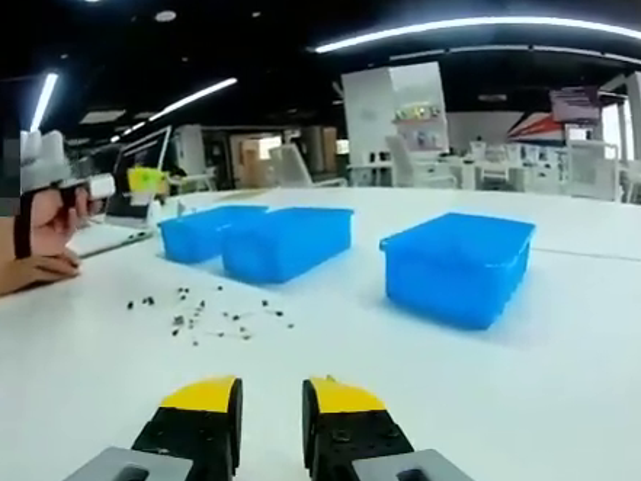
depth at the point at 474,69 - 418.5cm
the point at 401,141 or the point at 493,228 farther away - the point at 401,141
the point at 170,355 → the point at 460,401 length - 20.6cm
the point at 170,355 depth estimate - 20.6cm
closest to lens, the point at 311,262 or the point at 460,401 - the point at 460,401
